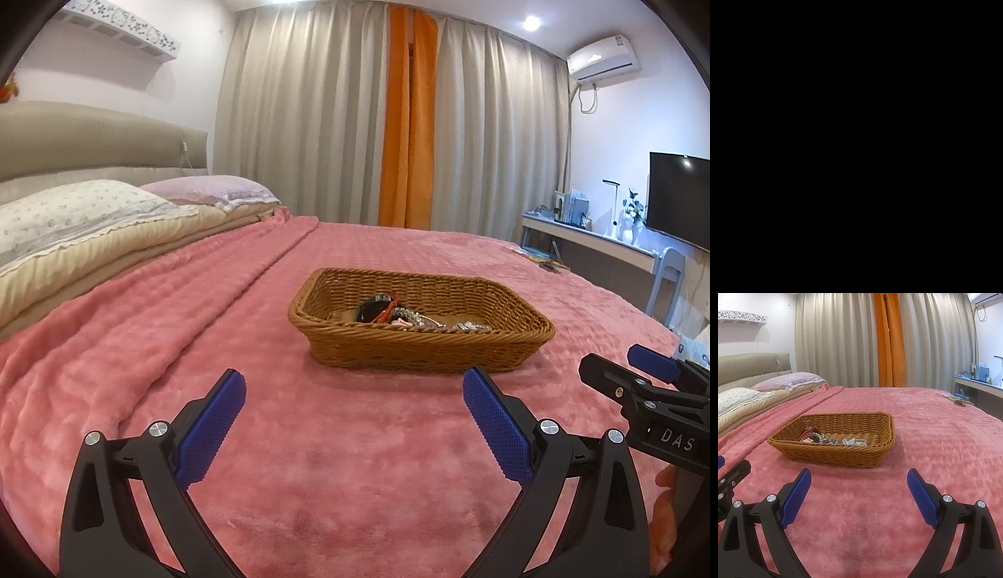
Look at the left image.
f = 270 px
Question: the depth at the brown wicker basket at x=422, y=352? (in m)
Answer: 0.252 m.

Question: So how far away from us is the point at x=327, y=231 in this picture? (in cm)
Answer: 116.1 cm.

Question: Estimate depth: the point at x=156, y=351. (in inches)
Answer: 8.9 in.

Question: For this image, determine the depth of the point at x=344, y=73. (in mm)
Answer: 1605 mm.

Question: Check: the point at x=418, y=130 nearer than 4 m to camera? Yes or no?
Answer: Yes.

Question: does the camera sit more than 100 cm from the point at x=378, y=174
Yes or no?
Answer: Yes.

